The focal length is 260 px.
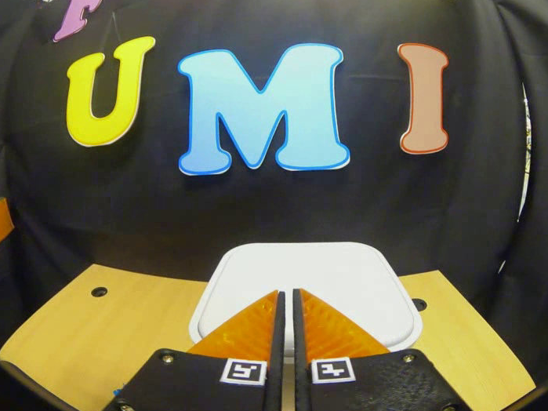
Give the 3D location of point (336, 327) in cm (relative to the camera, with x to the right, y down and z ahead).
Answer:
(2.8, 6.6, 10.4)

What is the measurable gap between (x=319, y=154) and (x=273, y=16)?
367 millimetres

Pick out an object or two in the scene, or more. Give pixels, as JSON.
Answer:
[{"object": "bin lid", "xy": [305, 271]}]

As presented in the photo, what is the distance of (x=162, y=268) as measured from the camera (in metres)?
0.639

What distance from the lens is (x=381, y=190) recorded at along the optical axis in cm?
52.8

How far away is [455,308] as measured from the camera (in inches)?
17.61

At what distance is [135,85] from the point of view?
0.453m

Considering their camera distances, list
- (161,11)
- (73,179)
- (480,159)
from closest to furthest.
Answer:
(161,11)
(480,159)
(73,179)

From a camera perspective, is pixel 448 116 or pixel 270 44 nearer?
pixel 270 44

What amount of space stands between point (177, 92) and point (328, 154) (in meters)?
0.350

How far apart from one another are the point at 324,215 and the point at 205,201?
10.36 inches

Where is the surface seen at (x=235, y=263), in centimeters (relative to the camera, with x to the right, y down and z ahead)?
(-4.7, 7.9, 29.6)

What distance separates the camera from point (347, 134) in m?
0.472

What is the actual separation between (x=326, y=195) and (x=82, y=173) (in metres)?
0.640

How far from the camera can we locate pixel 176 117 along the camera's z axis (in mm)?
477

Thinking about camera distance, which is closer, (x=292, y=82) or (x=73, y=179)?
(x=292, y=82)

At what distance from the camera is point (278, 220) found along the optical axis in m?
0.549

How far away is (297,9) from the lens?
38.9 cm
